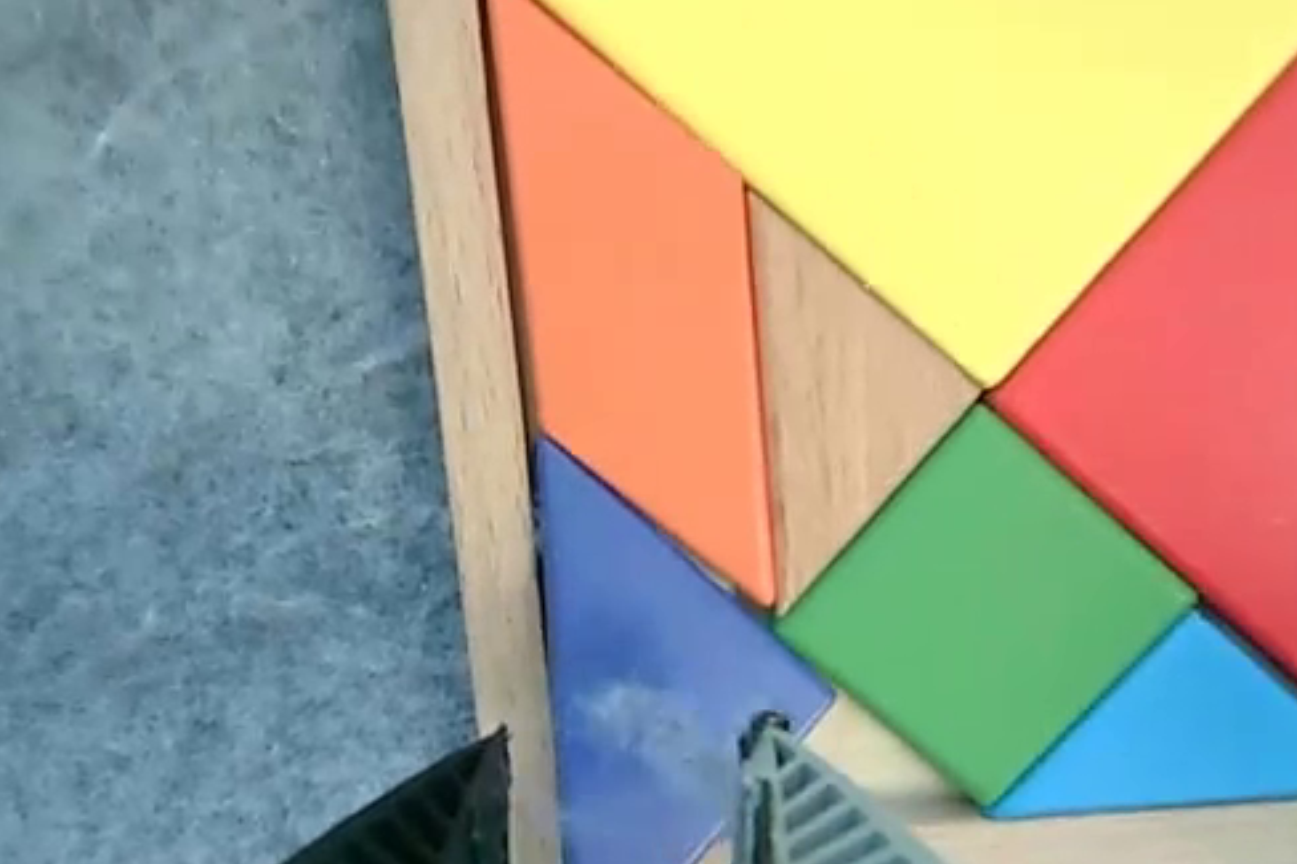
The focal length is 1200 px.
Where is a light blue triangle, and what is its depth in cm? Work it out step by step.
Pixel: (1199, 727)
Edges: (1175, 624), (1188, 805)
Apparent size = √((1188 − 1175)² + (805 − 624)²) = 181 px
Actual size ≈ 2.3 cm
Distance from the camera = focal length × actual size ÷ apparent size = 1200 × 2.3 ÷ 181 = 15.2 cm
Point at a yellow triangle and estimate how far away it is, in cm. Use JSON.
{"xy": [971, 115], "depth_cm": 13.0}
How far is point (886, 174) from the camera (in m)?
0.132
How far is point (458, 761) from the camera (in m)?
0.123
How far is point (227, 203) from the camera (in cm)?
14.3
